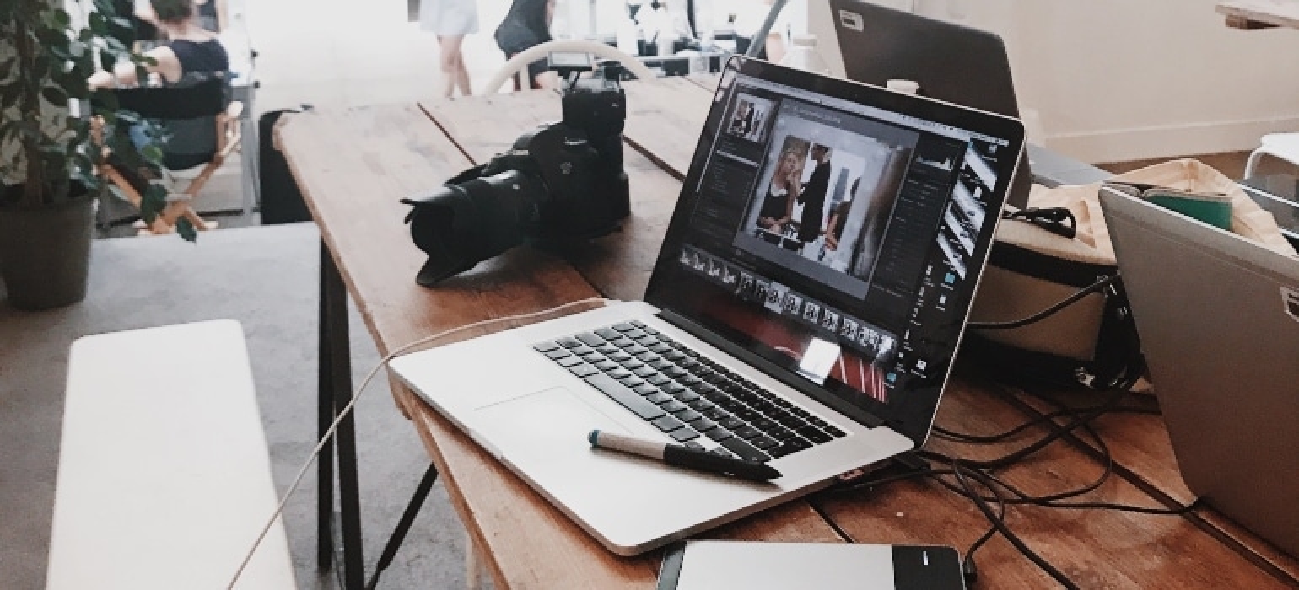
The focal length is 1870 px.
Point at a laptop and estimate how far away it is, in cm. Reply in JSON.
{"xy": [753, 316], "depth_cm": 153.9}
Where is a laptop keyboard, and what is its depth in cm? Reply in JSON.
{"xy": [689, 391], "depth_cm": 146.7}
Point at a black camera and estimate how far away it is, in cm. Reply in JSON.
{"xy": [533, 186], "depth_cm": 178.6}
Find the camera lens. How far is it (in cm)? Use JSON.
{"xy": [471, 223], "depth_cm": 172.7}
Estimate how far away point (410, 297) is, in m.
1.709
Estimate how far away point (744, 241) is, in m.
1.566
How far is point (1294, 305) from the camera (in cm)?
115.3
